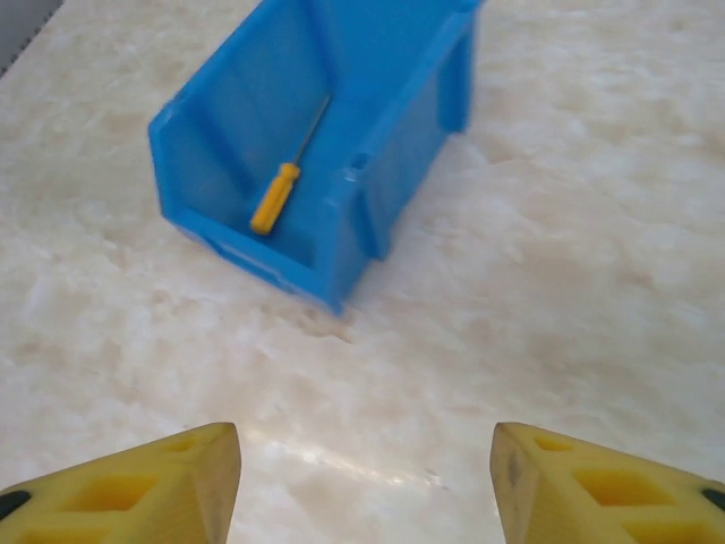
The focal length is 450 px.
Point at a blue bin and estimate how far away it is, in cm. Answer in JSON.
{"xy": [391, 61], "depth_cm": 37.3}
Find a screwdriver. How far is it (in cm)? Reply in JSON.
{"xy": [267, 212], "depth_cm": 35.7}
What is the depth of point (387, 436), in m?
0.288
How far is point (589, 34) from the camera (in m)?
0.408
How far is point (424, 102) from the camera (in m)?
0.294
